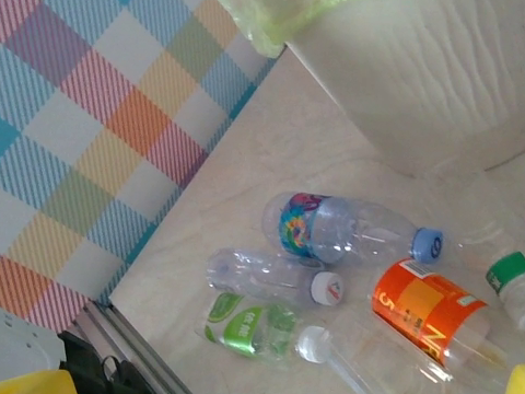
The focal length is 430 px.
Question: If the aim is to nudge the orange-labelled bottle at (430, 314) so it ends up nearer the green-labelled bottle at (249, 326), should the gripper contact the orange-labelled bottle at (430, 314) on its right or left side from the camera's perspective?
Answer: Right

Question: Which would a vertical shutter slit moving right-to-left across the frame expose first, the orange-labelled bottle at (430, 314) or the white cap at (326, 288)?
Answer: The orange-labelled bottle

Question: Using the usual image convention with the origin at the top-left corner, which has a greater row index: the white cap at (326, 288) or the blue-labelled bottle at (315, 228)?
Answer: The white cap

